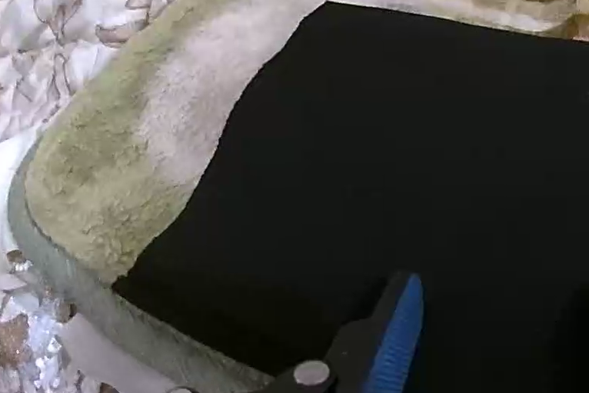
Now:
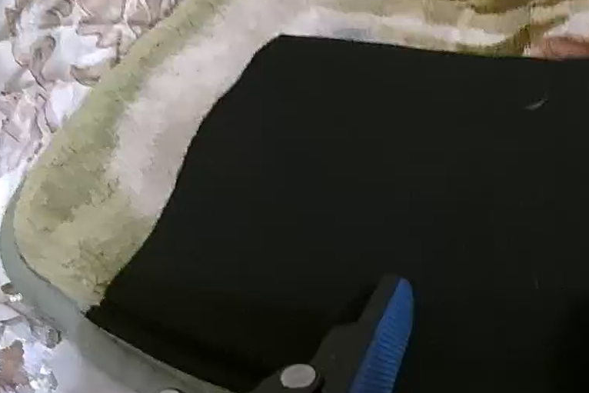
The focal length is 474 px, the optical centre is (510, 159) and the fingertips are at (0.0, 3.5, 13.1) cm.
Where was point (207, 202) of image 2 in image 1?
[242, 178]
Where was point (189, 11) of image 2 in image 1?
out of view
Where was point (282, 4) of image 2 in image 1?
out of view
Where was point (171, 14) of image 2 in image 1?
out of view
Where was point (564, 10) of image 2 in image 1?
out of view
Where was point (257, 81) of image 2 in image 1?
[303, 48]
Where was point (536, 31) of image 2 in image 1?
[583, 21]
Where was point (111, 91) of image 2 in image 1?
[141, 52]
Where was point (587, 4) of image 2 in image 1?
out of view
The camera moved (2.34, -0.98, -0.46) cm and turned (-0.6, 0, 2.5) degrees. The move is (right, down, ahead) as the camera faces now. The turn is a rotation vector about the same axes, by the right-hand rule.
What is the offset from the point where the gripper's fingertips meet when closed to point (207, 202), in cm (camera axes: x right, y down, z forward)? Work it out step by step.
Match in image 1: (242, 178)
Lens distortion: too large to triangulate
Estimated depth ≈ 13.5 cm
Right of the camera ≈ -10.2 cm
Down from the camera ≈ 1.4 cm
Offset = (right, down, depth) - fingertips = (-10.2, 1.4, 13.5) - (0.0, 3.5, 13.1) = (-10.2, -2.1, 0.4) cm
Would closing now pinch that exact spot? no
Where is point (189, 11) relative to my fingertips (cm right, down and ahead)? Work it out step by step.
Match in image 1: out of view, so can't triangulate
Estimated depth ≈ 21.9 cm
Right of the camera ≈ -18.6 cm
Down from the camera ≈ -8.6 cm
Offset = (right, down, depth) - fingertips = (-18.6, -8.6, 21.9) - (0.0, 3.5, 13.1) = (-18.6, -12.1, 8.8) cm
Would closing now pinch that exact spot? no
